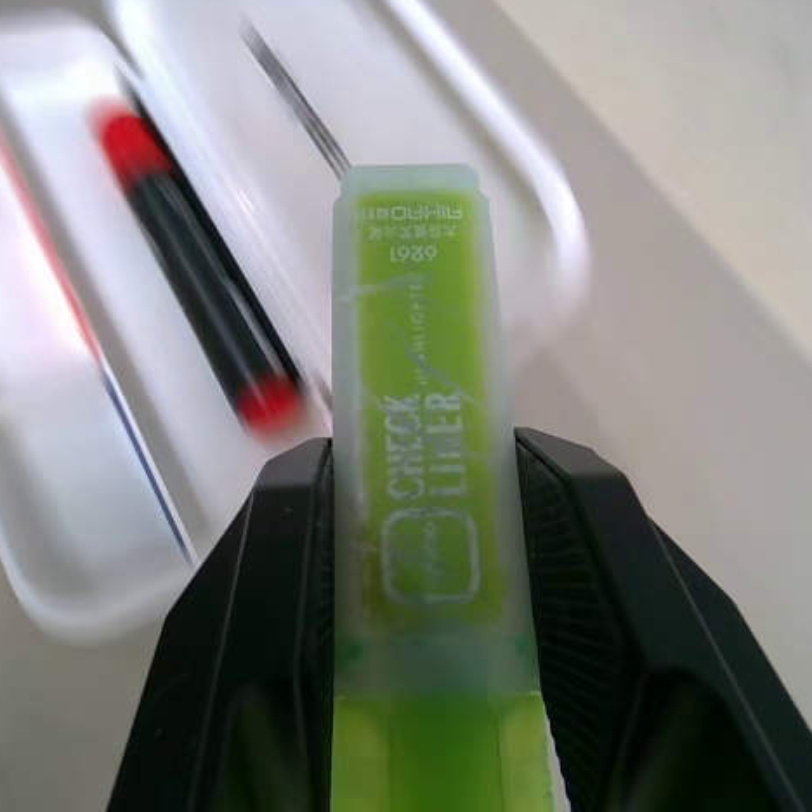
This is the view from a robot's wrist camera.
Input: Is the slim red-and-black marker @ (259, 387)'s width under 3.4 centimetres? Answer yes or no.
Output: yes
